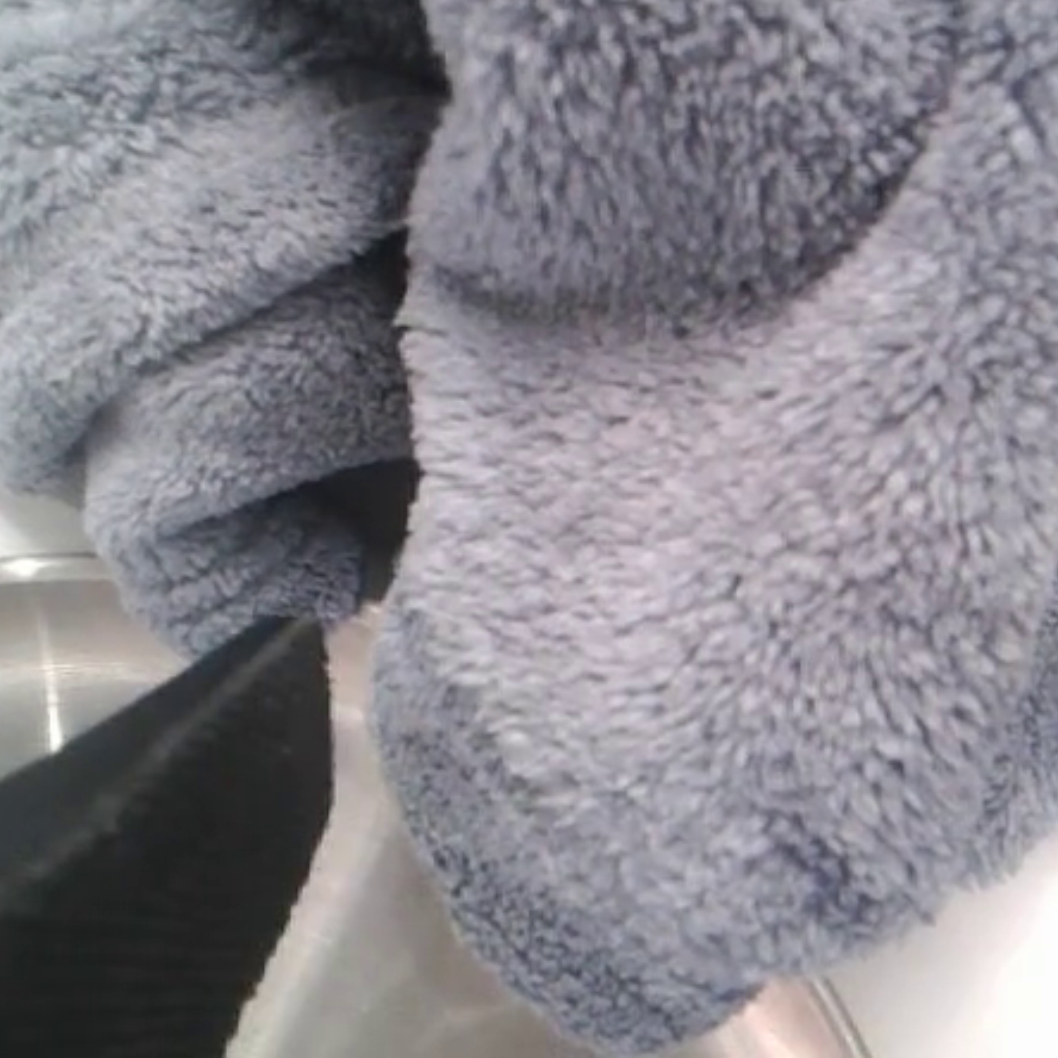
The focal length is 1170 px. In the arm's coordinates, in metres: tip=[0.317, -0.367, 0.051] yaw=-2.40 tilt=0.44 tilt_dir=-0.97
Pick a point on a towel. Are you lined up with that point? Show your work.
Towel: at (187, 103)
Where the gripper would land: (710, 745)
Gap right in the picture ~ -0.060 m
Gap up in the picture ~ 0.072 m
Picture right, in the arm's axes = (cos(yaw), sin(yaw)) = (cos(-2.40), sin(-2.40)) = (-0.737, -0.675)
Picture up, in the arm's axes = (-sin(yaw), cos(yaw)) = (0.675, -0.737)
Move = gap right * picture right + gap up * picture up = -0.060 * (-0.737, -0.675) + 0.072 * (0.675, -0.737) = (0.093, -0.013) m
Target = tip + move = (0.317, -0.367) + (0.093, -0.013) = (0.410, -0.380) m
Length of the move = sqrt(0.093**2 + (-0.013)**2) = 0.094 m
Lined up (within 0.02 m)? 0.094 >= 0.02, so no
